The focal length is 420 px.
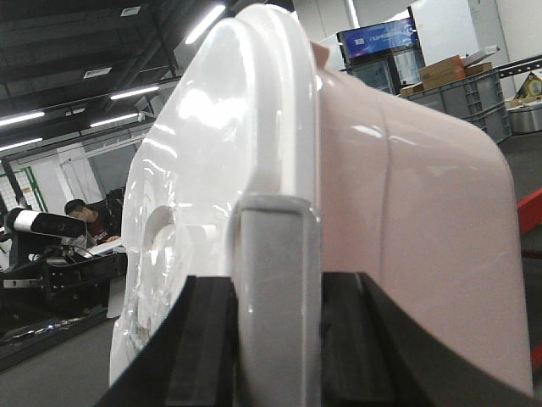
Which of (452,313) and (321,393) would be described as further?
(452,313)

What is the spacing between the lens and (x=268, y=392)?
94 millimetres

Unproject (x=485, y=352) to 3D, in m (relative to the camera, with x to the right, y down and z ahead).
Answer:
(0.101, 0.079, 0.204)

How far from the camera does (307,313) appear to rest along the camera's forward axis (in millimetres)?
96

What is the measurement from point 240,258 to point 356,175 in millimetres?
75

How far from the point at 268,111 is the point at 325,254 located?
57mm

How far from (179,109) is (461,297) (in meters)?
0.158

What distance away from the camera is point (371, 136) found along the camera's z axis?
0.166m

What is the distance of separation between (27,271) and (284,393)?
0.402m

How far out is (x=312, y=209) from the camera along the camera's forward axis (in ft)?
0.331

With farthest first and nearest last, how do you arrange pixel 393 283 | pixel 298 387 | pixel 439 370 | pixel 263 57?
pixel 393 283 > pixel 263 57 > pixel 298 387 > pixel 439 370

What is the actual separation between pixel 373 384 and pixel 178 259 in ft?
0.395

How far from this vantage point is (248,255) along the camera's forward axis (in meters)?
0.098

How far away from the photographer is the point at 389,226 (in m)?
0.168

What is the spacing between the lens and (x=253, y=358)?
94mm

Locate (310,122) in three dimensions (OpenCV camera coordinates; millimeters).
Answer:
(11, -19, 125)

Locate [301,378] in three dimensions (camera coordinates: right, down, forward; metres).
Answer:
(0.006, 0.042, 0.093)

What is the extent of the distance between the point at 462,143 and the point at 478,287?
0.066m

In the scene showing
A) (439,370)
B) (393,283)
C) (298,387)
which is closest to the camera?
(439,370)

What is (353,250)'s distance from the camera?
16.0 centimetres

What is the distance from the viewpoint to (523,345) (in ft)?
0.695

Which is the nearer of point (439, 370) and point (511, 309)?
point (439, 370)

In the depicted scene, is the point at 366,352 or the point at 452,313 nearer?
the point at 366,352
